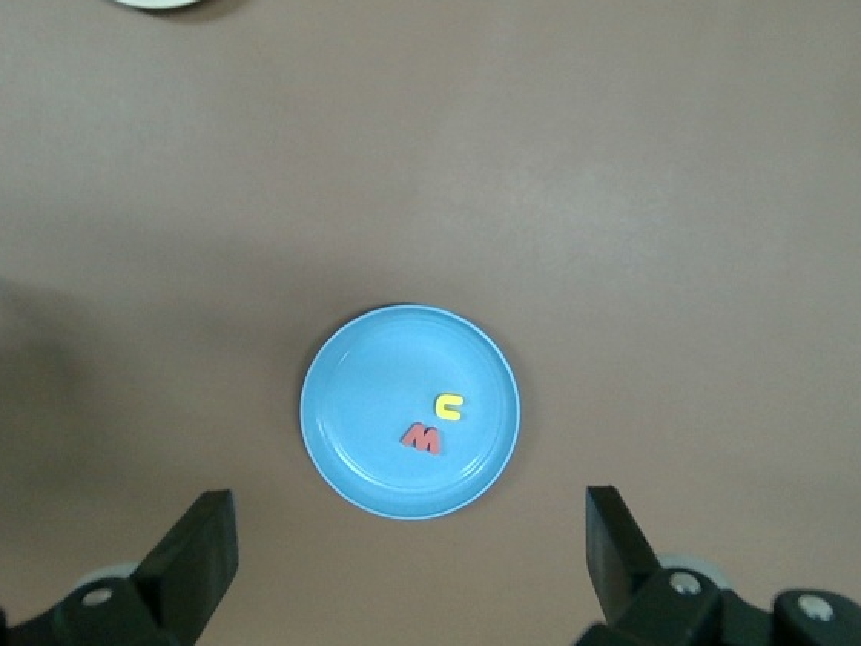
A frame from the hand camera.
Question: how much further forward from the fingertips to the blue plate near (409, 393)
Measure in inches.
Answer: 14.9

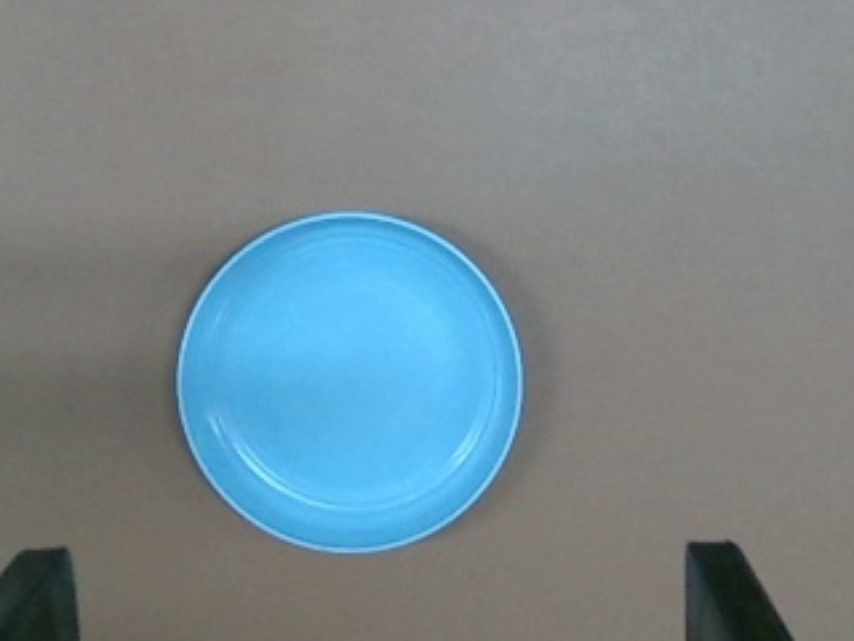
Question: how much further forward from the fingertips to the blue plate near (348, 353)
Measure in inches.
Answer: 17.2

